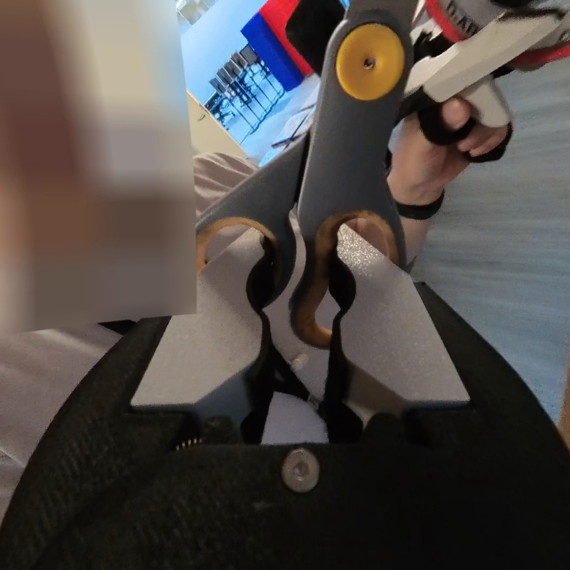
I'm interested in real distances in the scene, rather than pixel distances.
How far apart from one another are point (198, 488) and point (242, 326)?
3.6cm

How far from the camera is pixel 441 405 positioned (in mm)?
65

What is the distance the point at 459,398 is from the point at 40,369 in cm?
32.4

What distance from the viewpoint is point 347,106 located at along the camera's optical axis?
0.07 m

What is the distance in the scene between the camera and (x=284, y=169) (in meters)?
0.09

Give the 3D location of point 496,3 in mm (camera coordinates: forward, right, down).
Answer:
(146, 113, -151)

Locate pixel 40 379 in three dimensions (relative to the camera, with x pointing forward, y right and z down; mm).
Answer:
(286, -195, 72)

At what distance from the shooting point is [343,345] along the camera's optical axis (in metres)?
0.08

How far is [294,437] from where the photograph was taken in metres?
0.30

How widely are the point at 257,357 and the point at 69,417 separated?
37 mm

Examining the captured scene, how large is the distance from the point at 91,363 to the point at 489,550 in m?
0.31

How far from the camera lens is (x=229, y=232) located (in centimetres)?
35.1

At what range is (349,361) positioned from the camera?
0.07 m

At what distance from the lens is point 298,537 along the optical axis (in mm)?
48

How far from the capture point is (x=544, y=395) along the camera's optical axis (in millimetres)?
1137

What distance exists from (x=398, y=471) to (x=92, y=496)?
48mm

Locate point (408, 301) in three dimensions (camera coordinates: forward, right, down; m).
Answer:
(0.087, 0.034, 0.004)

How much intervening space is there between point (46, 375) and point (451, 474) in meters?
0.32
